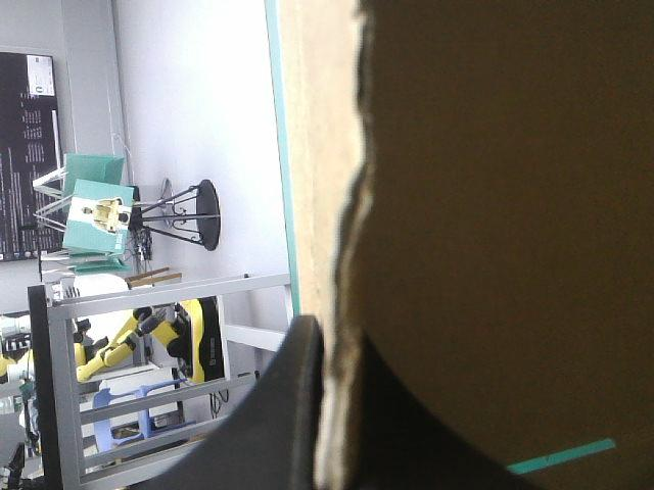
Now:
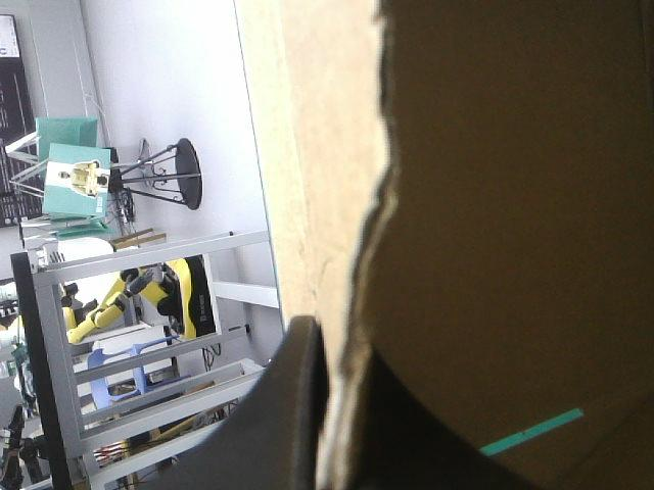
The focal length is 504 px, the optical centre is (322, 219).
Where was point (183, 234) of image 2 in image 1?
[198, 274]
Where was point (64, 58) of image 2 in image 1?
[97, 99]
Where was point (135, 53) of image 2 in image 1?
[165, 97]
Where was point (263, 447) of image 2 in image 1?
on the gripper
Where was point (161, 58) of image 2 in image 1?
[190, 102]
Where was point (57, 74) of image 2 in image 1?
[89, 113]
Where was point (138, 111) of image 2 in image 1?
[163, 152]
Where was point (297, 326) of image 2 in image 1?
on the gripper
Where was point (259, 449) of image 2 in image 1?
on the gripper
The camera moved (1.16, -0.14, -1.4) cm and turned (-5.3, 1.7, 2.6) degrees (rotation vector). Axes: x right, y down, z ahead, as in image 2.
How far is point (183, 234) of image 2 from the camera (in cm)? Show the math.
Same point in image 1: (198, 274)
Lens distortion: small
Without the rotation = (198, 274) rotated by (5.3, -1.7, -2.6) degrees = (184, 233)
Parallax in x = 184 - 183 = 1 px, too small to triangulate
Estimated depth ≈ 317.8 cm
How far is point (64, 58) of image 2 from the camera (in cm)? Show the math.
Same point in image 1: (97, 99)
Lens distortion: small
Without the rotation = (97, 99) rotated by (5.3, -1.7, -2.6) degrees = (66, 58)
Parallax in x = 66 - 64 = 2 px, too small to triangulate
Estimated depth ≈ 419.8 cm
